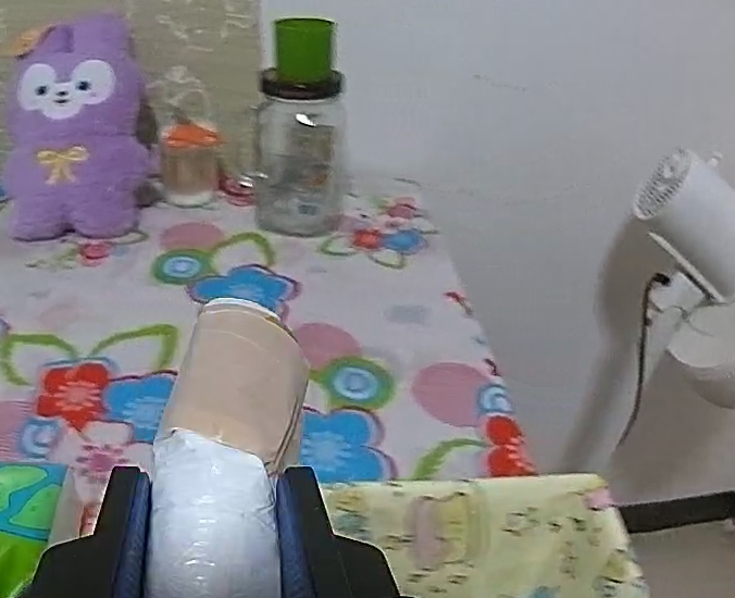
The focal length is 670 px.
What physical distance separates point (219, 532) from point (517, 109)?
2.233 feet

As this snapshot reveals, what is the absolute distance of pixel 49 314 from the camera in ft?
1.522

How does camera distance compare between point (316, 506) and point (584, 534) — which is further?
point (584, 534)

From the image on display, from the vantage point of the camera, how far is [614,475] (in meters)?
1.120

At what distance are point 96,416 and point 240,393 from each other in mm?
297

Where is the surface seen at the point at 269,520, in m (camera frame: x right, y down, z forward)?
(-0.016, 0.038, 0.109)

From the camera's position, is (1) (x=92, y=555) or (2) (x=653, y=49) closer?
(1) (x=92, y=555)

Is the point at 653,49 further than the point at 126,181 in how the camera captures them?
Yes

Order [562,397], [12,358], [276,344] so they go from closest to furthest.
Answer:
[276,344], [12,358], [562,397]

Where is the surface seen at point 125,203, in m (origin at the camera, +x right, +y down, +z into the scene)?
(-0.213, -0.087, 0.566)

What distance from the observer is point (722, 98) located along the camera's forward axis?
2.386 ft

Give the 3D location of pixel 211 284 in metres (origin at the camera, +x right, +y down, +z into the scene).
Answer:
(-0.122, -0.012, 0.516)

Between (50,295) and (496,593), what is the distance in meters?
0.398

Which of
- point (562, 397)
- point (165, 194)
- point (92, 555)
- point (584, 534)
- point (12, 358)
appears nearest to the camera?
point (92, 555)

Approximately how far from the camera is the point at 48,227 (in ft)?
1.798

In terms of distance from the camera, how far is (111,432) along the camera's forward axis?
37.2 centimetres

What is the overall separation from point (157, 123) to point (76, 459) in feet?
1.356

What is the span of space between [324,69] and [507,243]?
0.357 m

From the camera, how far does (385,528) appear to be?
0.242m

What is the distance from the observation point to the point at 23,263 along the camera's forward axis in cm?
52.0

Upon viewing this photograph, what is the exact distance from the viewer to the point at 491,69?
2.234 ft

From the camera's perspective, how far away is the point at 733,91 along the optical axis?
724mm

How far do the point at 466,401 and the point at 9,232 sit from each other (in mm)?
443
